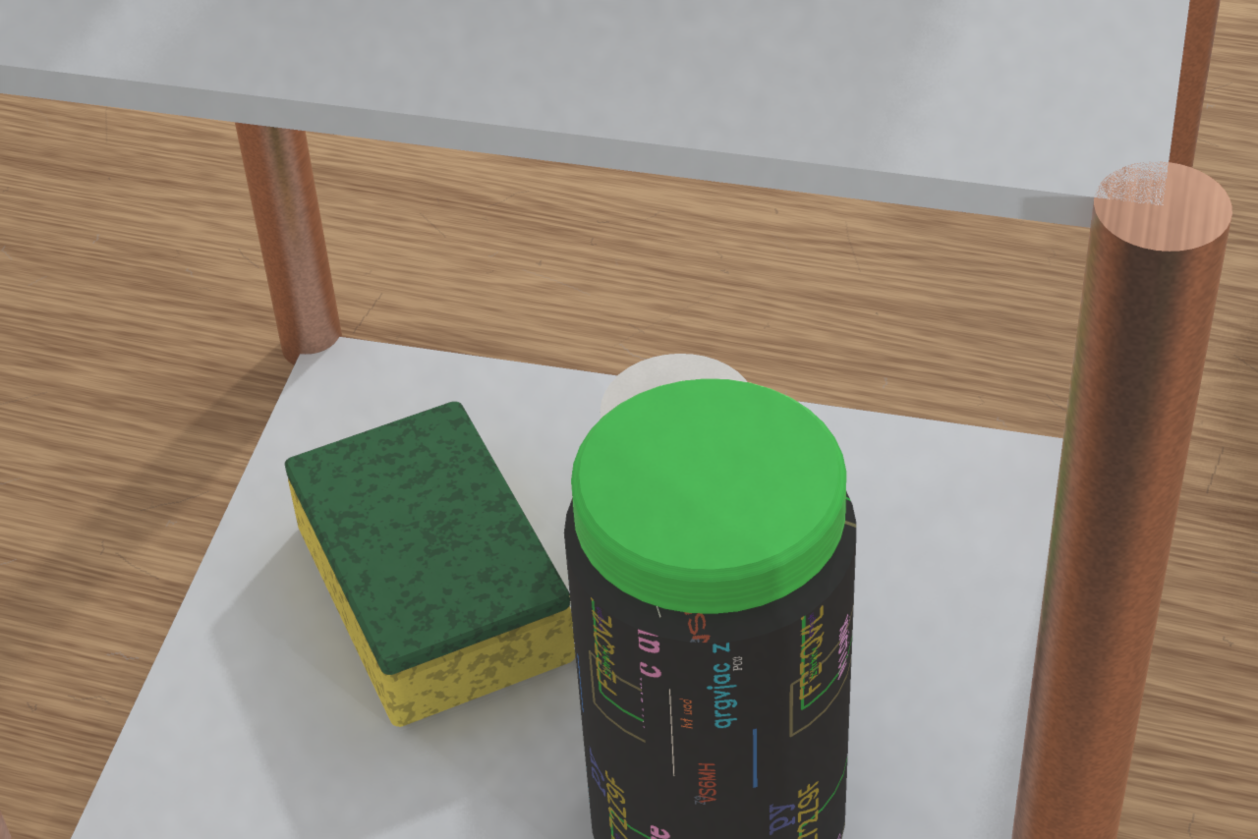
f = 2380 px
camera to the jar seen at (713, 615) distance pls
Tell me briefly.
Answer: It's roughly 21.1 inches from the lens.
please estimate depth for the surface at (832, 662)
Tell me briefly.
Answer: Maybe 22.3 inches.
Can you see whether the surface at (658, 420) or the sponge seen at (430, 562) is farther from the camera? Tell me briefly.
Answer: It would be the sponge seen at (430, 562).
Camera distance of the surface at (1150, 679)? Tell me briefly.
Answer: 26.9 inches or so.
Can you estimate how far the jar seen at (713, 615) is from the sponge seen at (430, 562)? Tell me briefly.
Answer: About 6.3 inches, straight-line.
